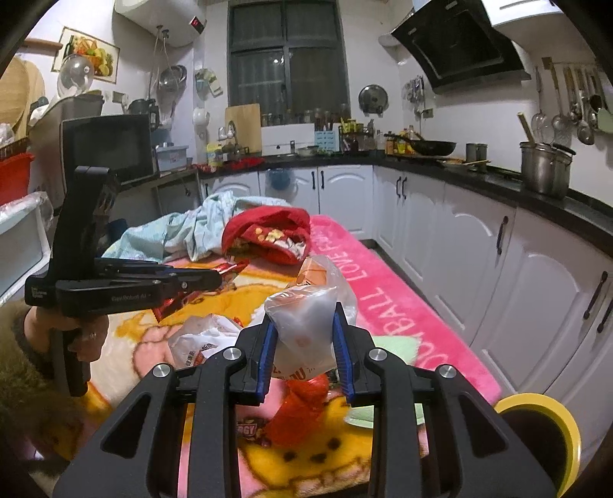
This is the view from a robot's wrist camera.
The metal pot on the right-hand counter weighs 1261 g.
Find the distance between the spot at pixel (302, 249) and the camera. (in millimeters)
494

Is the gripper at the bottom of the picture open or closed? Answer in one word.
Open

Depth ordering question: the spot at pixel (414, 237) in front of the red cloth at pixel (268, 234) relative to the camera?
no

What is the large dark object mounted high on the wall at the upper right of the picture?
It is a kitchen range hood.

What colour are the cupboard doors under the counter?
The cupboard doors are white.

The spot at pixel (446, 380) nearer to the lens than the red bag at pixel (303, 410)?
yes

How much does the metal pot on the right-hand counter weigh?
1261 g

